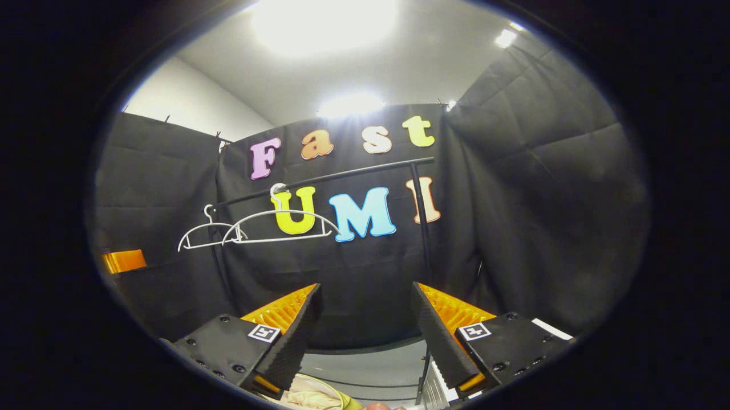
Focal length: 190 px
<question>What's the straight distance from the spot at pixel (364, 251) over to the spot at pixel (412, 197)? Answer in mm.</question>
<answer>470 millimeters.</answer>
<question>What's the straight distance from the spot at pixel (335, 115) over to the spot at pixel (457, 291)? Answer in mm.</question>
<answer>1656 millimeters.</answer>
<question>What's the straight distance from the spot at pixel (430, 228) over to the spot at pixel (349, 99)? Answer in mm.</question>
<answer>2276 millimeters.</answer>
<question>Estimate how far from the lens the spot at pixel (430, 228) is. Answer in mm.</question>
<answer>1064 millimeters.</answer>
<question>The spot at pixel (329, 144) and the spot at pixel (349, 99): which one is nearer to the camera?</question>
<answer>The spot at pixel (329, 144).</answer>
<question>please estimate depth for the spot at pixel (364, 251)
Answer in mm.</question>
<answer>1055 millimeters.</answer>
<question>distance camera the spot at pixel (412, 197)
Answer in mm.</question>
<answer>1079 millimeters.</answer>
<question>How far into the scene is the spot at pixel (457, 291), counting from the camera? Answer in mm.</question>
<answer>1016 millimeters.</answer>
